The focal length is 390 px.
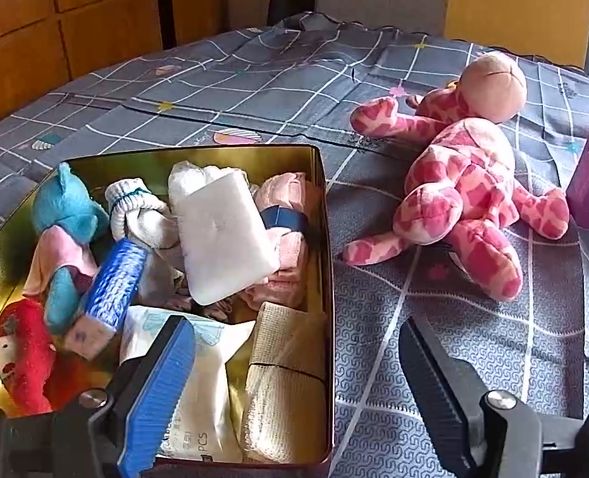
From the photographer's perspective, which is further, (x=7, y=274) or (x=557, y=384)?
(x=7, y=274)

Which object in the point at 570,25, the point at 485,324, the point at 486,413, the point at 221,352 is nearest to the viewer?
the point at 486,413

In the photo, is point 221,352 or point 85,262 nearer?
point 221,352

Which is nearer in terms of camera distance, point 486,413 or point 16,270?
point 486,413

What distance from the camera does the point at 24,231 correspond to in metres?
0.303

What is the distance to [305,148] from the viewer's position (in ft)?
1.137

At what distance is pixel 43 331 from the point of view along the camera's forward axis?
0.217 m

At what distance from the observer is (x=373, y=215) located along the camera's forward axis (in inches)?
13.69

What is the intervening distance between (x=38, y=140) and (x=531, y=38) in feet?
3.549

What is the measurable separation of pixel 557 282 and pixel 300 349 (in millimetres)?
232

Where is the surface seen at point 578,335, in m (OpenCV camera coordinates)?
(0.215, 0.077, 0.232)

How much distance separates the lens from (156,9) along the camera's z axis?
1.039 m

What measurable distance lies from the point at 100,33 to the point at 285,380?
1108mm

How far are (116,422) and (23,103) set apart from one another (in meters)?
1.021

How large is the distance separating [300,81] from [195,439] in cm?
54.8

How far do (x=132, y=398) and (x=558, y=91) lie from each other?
2.698ft

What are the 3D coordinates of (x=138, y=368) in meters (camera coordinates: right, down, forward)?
(-0.039, 0.033, 0.089)

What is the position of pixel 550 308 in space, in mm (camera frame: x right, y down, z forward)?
(206, 59, 262)

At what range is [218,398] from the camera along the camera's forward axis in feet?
0.632

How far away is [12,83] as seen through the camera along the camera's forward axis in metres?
0.712

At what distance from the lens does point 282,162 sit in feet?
1.166

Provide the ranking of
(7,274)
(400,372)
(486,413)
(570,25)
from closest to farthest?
(486,413) → (400,372) → (7,274) → (570,25)

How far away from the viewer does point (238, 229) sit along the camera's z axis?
25.2 cm
